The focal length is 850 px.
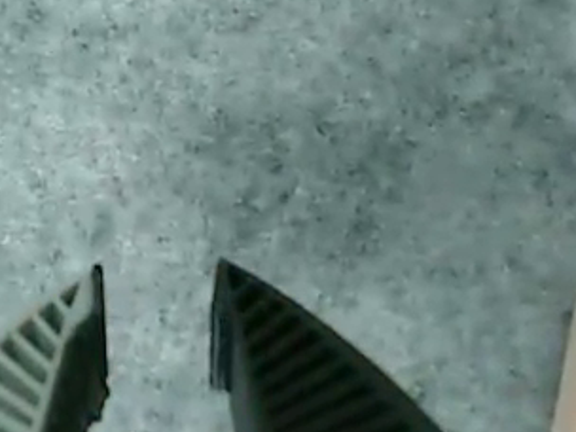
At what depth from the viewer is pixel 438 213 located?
167mm

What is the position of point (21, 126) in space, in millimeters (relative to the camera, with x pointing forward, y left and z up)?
(157, 50, 17)

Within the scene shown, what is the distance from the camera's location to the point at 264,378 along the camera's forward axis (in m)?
0.106

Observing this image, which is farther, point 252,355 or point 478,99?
point 478,99

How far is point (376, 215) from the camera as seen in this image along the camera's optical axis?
6.54 inches

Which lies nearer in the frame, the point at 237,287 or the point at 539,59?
the point at 237,287

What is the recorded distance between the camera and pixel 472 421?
0.174 metres

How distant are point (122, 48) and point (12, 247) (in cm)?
4.4

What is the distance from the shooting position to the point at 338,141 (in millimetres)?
163

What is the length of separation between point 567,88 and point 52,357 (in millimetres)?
110

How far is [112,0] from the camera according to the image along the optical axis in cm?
15.6

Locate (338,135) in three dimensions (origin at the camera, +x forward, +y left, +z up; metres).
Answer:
(0.163, -0.009, 0.015)

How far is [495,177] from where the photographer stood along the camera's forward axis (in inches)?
6.59

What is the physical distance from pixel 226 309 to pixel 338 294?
49 millimetres

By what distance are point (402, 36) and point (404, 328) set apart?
56 millimetres

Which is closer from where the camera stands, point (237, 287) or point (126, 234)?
point (237, 287)

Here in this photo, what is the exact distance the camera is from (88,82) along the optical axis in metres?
0.157

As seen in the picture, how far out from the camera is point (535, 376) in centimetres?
17.4

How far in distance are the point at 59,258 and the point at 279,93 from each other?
0.053 metres

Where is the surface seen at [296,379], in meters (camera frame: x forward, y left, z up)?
(0.105, -0.001, -0.020)

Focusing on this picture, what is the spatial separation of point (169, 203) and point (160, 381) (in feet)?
0.115
